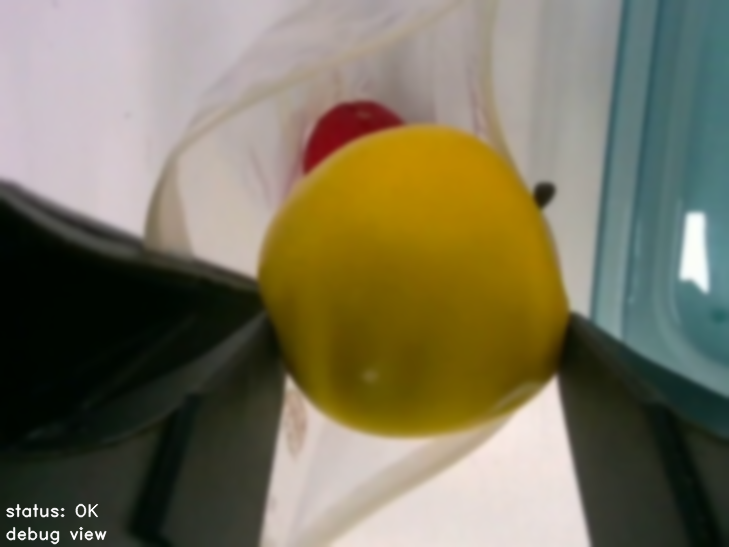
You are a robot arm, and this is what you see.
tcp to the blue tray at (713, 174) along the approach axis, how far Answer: About 13.3cm
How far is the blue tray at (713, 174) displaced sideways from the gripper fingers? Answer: 14.7cm to the right
